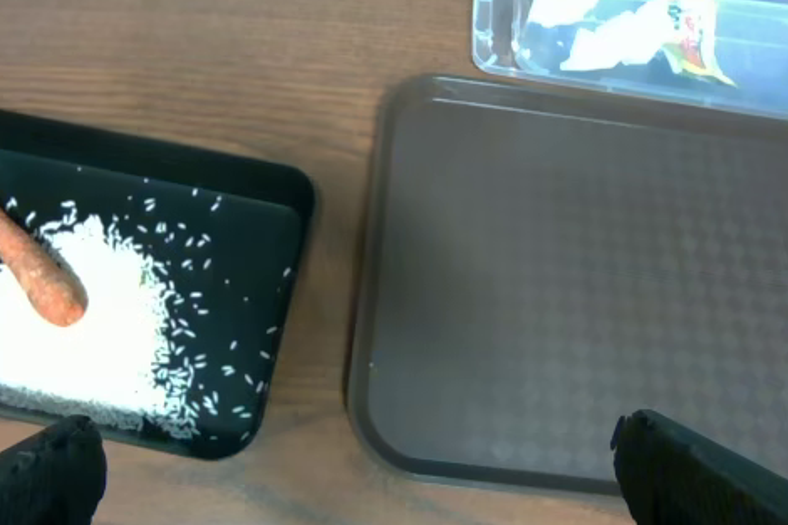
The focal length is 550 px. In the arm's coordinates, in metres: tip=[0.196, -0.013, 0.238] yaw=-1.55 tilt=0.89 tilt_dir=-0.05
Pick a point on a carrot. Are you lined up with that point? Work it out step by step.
Carrot: at (52, 289)
Spot straight below the gripper: (319, 484)
Offset right in the image ≈ -0.164 m
Offset up in the image ≈ 0.105 m
Image right, in the arm's axes = (cos(yaw), sin(yaw)) = (cos(-1.55), sin(-1.55)) = (0.021, -1.000)
Image up, in the arm's axes = (-sin(yaw), cos(yaw)) = (1.000, 0.021)
Move = offset right * image right + offset up * image up = -0.164 * (0.021, -1.000) + 0.105 * (1.000, 0.021) = (0.102, 0.166) m
New position = tip + move = (0.196, -0.013) + (0.102, 0.166) = (0.298, 0.153) m
Distance to move = sqrt(0.102^2 + 0.166^2) = 0.195 m
Lined up (within 0.02 m)? 0.195 >= 0.02, so no
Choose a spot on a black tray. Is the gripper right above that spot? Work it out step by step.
Black tray: at (626, 257)
Spot straight below the gripper: (319, 484)
Offset right in the image ≈ 0.217 m
Offset up in the image ≈ 0.153 m
Image right, in the arm's axes = (cos(yaw), sin(yaw)) = (cos(-1.55), sin(-1.55)) = (0.021, -1.000)
Image up, in the arm's axes = (-sin(yaw), cos(yaw)) = (1.000, 0.021)
Move = offset right * image right + offset up * image up = 0.217 * (0.021, -1.000) + 0.153 * (1.000, 0.021) = (0.158, -0.214) m
New position = tip + move = (0.196, -0.013) + (0.158, -0.214) = (0.354, -0.227) m
Distance to move = sqrt(0.158^2 + (-0.214)^2) = 0.266 m
Lined up (within 0.02 m)? 0.266 >= 0.02, so no
